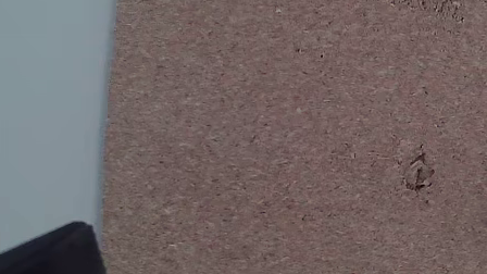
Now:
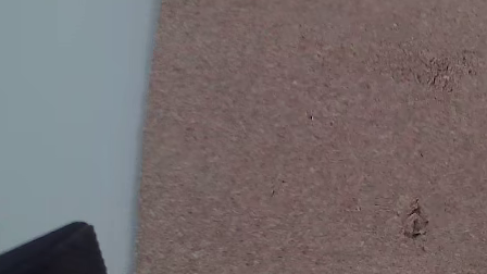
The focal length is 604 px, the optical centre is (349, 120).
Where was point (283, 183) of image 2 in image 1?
[265, 126]
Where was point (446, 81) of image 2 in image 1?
[456, 8]
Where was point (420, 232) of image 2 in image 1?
[424, 183]
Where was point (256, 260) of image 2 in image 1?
[235, 216]
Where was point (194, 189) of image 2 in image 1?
[165, 136]
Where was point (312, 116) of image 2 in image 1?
[299, 49]
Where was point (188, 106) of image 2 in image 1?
[159, 40]
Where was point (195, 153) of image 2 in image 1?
[166, 95]
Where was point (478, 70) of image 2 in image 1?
out of view
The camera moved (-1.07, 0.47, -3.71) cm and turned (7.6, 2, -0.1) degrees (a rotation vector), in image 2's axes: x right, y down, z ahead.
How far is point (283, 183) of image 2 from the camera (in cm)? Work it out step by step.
Same point in image 1: (265, 126)
Lens distortion: small
With the camera's turn undone = (265, 126) rotated by (-7.6, -2, 0.1) degrees = (242, 207)
Parallax in x = 242 − 283 = -41 px
Pixels from centre = 242 − 349 = -107 px
Depth = (focal length × move right − pixels from centre × move ahead) ÷ parallax = (604 × (-1.07) − (-107) × (-3.71)) ÷ (-41) = (-646.28 − 396.97) ÷ (-41) = -1043.25 ÷ (-41) = 25.4 cm
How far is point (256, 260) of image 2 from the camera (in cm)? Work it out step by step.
Same point in image 1: (235, 216)
Lens distortion: too large to triangulate
Depth ≈ 24.9 cm
